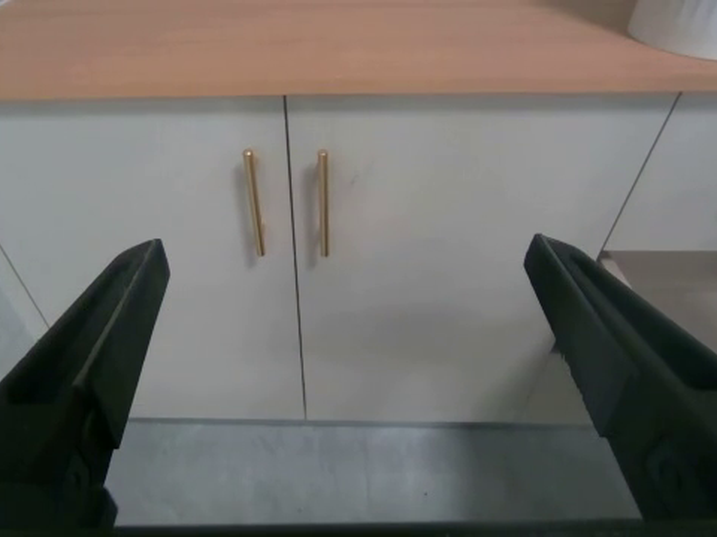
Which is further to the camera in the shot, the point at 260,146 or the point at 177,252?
the point at 177,252

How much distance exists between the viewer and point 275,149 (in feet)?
1.816

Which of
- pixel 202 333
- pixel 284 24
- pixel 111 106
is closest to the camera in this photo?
pixel 111 106

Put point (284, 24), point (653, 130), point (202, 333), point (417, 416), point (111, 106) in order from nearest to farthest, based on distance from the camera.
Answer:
point (111, 106), point (653, 130), point (284, 24), point (202, 333), point (417, 416)

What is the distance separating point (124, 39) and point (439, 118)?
40.1 cm

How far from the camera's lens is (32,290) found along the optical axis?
68.8 cm

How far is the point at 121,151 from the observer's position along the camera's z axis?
1.777 feet

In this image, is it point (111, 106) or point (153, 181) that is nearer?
point (111, 106)

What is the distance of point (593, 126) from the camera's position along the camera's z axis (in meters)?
0.558

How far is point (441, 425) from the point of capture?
1113mm

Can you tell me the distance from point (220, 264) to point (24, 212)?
26.0 cm

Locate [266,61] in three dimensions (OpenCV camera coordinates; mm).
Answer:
(-101, -227, 527)

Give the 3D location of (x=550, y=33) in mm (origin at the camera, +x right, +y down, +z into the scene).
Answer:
(245, -303, 648)

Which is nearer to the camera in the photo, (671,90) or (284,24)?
(671,90)

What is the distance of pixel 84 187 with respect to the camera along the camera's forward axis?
57.2 centimetres

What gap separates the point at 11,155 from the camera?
53.5 centimetres

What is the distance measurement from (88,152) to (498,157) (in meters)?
0.476

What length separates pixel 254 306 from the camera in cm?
74.2

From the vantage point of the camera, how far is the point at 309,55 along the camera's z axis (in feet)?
1.794

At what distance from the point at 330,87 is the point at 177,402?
2.298ft

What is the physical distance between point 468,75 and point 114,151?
401 mm

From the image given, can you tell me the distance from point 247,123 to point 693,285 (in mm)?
802

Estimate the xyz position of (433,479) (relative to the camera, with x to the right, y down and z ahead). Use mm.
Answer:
(157, 445, 1034)
